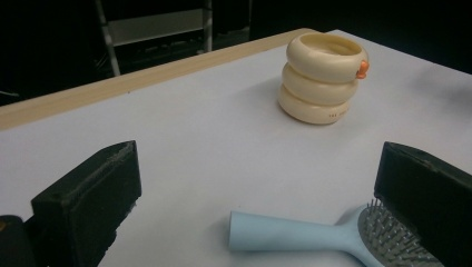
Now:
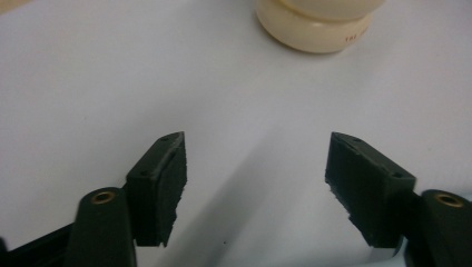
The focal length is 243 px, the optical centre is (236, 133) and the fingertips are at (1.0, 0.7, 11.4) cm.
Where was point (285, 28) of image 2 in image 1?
[293, 107]
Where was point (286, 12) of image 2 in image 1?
[294, 99]
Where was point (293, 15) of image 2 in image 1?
[298, 100]
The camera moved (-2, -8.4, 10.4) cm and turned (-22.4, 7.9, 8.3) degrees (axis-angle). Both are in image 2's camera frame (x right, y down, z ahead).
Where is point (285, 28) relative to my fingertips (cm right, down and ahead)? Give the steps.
Match in image 1: (293, 107)
Lens distortion: small
Corrected for the turn = (293, 107) rotated by (22.4, -7.9, -8.3) degrees = (251, -4)
Disparity in x = 251 - 285 = -34 px
Pixels from centre = 251 - 236 = 15 px
Depth = (focal length · move right - pixels from centre · move ahead) / disparity = (243 · (-2) - 15 · 10.4) / (-34) = (-486 - 156) / (-34) = -642 / (-34) = 18.9 cm
Right of the camera ≈ 3.9 cm
Down from the camera ≈ -8.3 cm
From the fingertips = (right, down, depth) - fingertips = (3.9, -8.3, 18.9) - (1.0, 0.7, 11.4) = (2.9, -9.0, 7.5) cm
If I closed now, would that point be between the fingertips? no
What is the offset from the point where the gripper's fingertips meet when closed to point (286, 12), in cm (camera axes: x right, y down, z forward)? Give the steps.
Match in image 1: (294, 99)
Lens distortion: small
Corrected for the turn = (294, 99) rotated by (22.4, -7.9, -8.3) degrees = (252, -14)
Disparity in x = 252 - 286 = -34 px
Pixels from centre = 252 - 236 = 16 px
Depth = (focal length · move right - pixels from centre · move ahead) / disparity = (243 · (-2) - 16 · 10.4) / (-34) = (-486 - 166.4) / (-34) = -652.4 / (-34) = 19.2 cm
Right of the camera = (x - centre x) · depth / focal length = (286 - 236) · 19.2 / 243 = 4.0 cm
Down from the camera = (y - centre y) · depth / focal length = (12 - 133) · 19.2 / 243 = -9.6 cm
From the fingertips = (right, down, depth) - fingertips = (4.0, -9.6, 19.2) - (1.0, 0.7, 11.4) = (3.0, -10.3, 7.8) cm
If I closed now, would that point be between the fingertips? no
